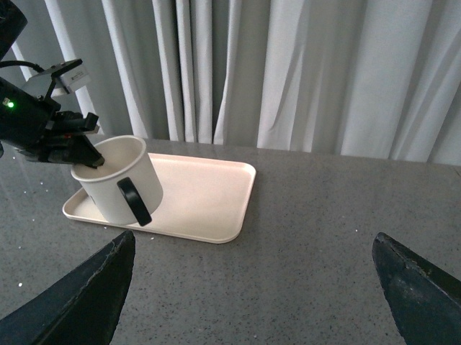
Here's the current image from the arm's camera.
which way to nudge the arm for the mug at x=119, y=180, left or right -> left
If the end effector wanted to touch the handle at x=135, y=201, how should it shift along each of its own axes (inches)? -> 4.8 in to the left, then 5.0 in down, then 8.0 in forward
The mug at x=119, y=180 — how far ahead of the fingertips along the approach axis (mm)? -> 215 mm
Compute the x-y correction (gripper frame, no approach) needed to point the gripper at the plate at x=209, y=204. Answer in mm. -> 46 mm to the left, then 223 mm down
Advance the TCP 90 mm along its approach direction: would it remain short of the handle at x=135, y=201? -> yes
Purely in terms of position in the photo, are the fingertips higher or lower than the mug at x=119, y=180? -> lower
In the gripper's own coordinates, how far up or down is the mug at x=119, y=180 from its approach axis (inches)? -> 4.1 in down
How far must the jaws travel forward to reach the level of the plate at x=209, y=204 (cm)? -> 33.1 cm
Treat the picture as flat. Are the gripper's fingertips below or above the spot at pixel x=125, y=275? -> above
